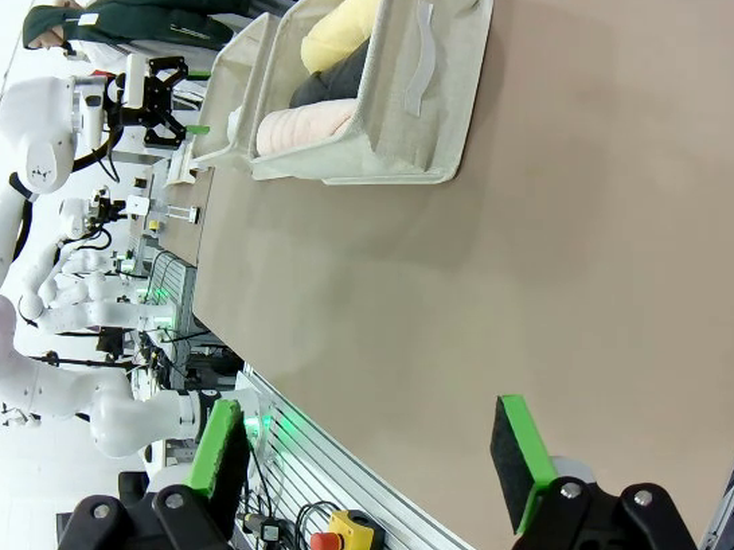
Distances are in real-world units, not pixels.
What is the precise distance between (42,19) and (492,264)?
2234mm

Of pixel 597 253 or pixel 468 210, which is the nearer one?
pixel 597 253

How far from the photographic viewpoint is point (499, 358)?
1.261 feet

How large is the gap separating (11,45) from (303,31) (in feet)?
16.763

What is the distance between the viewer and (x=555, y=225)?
1.172 ft

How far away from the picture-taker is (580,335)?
0.325 m

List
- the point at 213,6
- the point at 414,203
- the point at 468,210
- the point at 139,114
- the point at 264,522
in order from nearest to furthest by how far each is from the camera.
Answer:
the point at 468,210
the point at 414,203
the point at 139,114
the point at 264,522
the point at 213,6

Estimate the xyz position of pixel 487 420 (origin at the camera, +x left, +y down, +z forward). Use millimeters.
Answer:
(-99, 119, 382)

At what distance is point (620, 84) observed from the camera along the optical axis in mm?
316

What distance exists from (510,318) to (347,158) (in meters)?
0.208

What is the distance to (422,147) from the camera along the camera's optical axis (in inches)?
17.37

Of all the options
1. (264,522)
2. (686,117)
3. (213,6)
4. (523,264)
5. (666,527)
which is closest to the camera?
(666,527)

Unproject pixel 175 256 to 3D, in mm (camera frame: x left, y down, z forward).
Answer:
(1004, -104, 2426)

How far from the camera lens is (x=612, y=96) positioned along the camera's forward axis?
32.3 cm

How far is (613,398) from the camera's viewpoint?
11.57 inches

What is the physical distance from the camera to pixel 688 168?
0.268 metres

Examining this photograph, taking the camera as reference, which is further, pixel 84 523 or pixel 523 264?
pixel 523 264

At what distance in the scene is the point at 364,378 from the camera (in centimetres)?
53.2

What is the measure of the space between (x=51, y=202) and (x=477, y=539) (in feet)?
16.354

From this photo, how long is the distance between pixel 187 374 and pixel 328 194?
180.1 cm

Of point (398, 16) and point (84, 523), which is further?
point (398, 16)

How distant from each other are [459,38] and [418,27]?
5.2 cm

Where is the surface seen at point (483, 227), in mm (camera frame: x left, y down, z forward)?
(-102, -42, 420)
